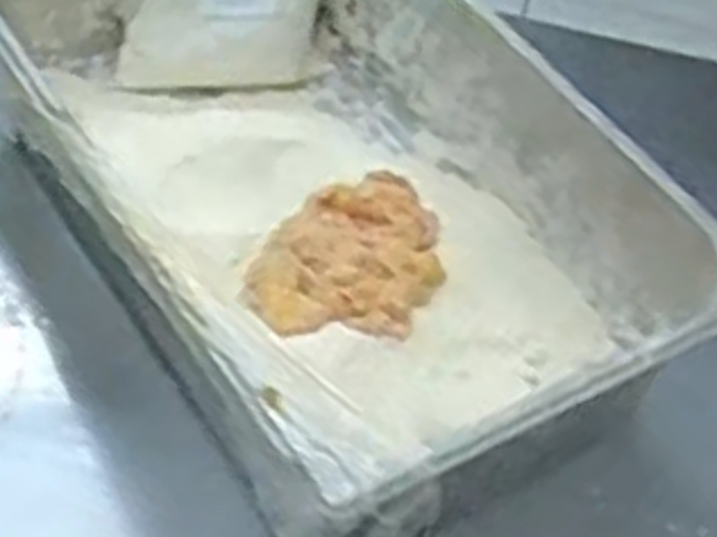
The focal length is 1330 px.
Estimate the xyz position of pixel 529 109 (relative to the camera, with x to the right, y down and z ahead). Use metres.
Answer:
(0.119, -0.113, 0.964)

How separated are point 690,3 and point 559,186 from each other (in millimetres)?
2006

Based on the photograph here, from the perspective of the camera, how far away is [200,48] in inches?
41.60

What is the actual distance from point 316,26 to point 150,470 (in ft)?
1.403

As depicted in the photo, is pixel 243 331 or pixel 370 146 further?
pixel 370 146

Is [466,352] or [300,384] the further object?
[466,352]

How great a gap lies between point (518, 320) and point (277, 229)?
0.598ft

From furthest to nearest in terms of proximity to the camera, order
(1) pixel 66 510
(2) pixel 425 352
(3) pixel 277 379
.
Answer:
(2) pixel 425 352 > (1) pixel 66 510 > (3) pixel 277 379

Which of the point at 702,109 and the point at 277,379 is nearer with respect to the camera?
the point at 277,379

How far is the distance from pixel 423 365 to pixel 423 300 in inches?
1.89

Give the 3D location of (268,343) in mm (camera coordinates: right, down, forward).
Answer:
(-50, 41, 738)

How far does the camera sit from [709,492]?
0.916 metres

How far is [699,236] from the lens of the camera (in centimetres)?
86.0

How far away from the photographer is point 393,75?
107.7 centimetres

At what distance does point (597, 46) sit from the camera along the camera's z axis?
1.152 meters

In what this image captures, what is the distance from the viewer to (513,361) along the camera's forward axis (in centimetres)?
95.1

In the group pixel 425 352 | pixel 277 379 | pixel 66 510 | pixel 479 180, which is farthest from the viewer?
pixel 479 180

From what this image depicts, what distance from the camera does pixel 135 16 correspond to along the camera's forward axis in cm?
106.3

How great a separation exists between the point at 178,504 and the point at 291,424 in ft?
0.592

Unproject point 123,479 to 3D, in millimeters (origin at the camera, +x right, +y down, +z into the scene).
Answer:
(-155, 140, 871)

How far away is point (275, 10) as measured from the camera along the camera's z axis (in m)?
1.071

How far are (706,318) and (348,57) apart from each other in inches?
17.01

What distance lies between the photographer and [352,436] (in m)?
0.720
